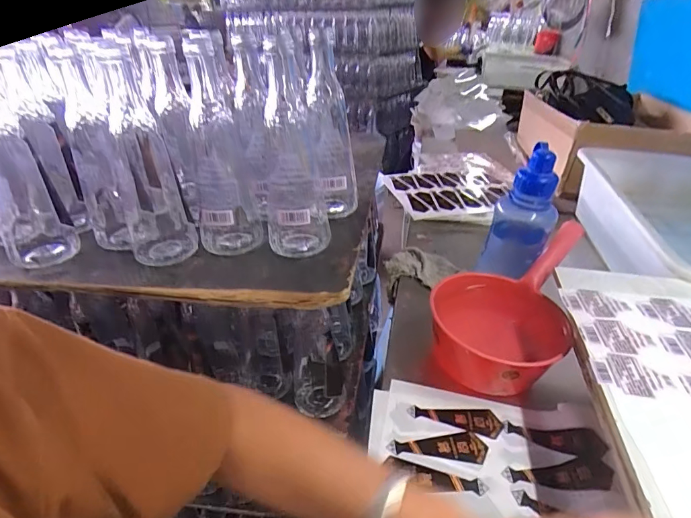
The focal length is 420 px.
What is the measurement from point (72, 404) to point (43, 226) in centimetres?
39.1

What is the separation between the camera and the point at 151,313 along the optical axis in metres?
0.524

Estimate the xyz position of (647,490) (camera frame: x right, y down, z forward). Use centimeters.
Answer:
(22.6, 17.4, 31.3)

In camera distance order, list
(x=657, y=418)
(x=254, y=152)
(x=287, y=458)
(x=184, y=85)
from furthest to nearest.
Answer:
(x=254, y=152) → (x=184, y=85) → (x=657, y=418) → (x=287, y=458)

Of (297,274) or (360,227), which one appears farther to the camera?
(360,227)

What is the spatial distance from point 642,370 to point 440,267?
373 millimetres

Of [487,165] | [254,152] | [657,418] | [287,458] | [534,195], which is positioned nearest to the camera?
[287,458]

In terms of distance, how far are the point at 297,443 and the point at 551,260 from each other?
48.3cm

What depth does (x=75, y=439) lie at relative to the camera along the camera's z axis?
19.7 centimetres

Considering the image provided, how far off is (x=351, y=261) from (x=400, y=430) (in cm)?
20.0

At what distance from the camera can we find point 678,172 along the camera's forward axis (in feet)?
3.301

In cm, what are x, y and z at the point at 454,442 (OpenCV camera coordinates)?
(12.1, 20.3, 46.0)

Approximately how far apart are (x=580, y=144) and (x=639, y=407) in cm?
83.9

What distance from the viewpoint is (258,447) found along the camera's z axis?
0.297 meters

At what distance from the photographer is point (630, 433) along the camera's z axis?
1.152ft

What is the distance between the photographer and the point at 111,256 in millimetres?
471

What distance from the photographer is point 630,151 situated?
1031 mm

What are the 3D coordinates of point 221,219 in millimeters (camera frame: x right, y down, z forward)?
(-130, -41, 437)

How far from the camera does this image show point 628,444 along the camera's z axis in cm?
34.5

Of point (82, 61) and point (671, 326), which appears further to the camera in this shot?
point (671, 326)

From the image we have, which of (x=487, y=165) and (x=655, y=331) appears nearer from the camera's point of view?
(x=655, y=331)

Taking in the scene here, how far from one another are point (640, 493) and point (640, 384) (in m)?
0.119

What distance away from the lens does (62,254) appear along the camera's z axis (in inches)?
18.39
